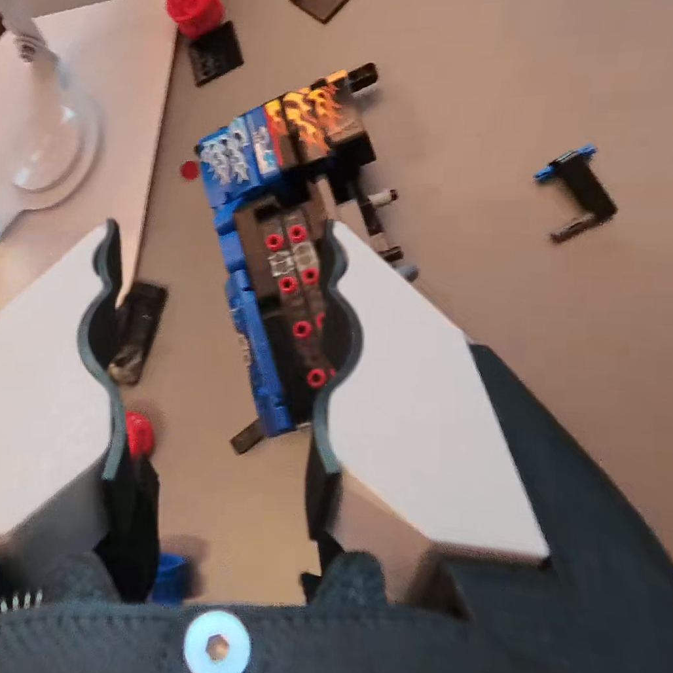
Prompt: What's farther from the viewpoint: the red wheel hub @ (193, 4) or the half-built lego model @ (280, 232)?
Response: The red wheel hub.

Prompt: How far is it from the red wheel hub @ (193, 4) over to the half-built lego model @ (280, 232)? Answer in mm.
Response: 214 millimetres.

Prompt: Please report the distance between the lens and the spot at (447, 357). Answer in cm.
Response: 9.6 centimetres.

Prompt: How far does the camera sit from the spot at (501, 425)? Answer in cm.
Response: 8.5 centimetres.

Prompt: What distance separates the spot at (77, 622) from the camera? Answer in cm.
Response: 5.0 centimetres.

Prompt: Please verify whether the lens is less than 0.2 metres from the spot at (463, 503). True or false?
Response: True.

